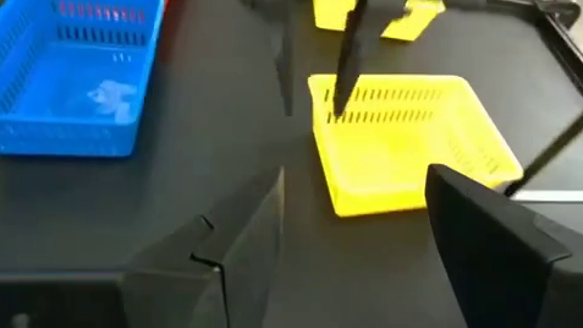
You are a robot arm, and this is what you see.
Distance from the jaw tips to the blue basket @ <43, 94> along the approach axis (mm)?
211 mm
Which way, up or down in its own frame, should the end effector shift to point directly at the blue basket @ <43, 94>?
down
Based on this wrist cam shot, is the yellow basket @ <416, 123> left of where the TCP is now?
no
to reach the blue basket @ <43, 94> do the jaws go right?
no
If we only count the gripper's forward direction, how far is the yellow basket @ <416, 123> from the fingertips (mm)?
265 mm
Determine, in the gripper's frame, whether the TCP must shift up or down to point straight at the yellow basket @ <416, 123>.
down
